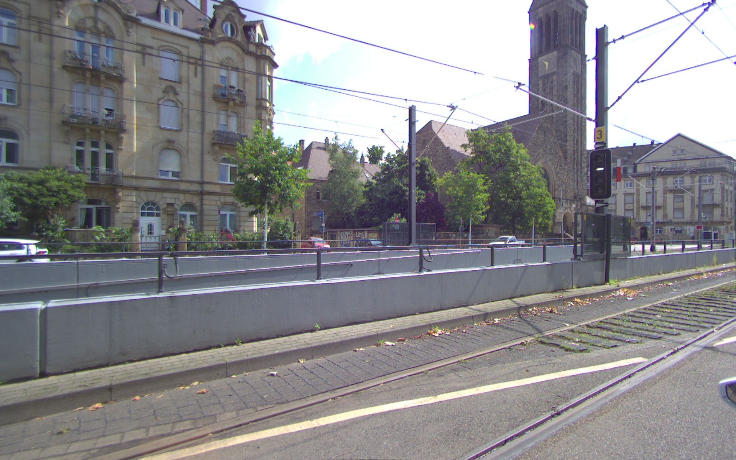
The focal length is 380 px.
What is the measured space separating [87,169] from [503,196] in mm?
38451

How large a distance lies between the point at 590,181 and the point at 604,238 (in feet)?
5.12

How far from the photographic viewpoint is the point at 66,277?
9823 millimetres

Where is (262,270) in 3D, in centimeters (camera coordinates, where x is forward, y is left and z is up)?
(1291, 372, -122)

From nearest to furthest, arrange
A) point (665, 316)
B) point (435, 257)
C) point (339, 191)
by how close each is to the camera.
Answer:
point (665, 316), point (435, 257), point (339, 191)

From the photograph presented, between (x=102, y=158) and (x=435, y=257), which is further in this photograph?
(x=102, y=158)

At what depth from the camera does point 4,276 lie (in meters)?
9.11

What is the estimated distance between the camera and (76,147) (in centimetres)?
2499

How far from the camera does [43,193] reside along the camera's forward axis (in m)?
21.5

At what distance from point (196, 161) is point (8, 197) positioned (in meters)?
11.5

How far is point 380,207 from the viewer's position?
4553 cm

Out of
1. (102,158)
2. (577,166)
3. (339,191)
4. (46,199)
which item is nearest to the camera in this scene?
(46,199)

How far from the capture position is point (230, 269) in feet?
39.9

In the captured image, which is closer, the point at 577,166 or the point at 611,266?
the point at 611,266

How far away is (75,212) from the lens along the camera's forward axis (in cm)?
2495

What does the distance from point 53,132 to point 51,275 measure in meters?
20.2

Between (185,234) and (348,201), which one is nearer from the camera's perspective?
(185,234)

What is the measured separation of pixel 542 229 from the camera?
5652 cm

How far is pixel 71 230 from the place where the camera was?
917 inches

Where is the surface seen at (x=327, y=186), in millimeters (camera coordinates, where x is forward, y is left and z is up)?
(51253, 5866, 6112)

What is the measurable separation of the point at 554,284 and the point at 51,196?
1030 inches

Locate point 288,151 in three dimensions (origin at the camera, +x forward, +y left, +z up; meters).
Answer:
(21.86, 4.80, 4.50)

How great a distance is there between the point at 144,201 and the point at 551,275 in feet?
91.5
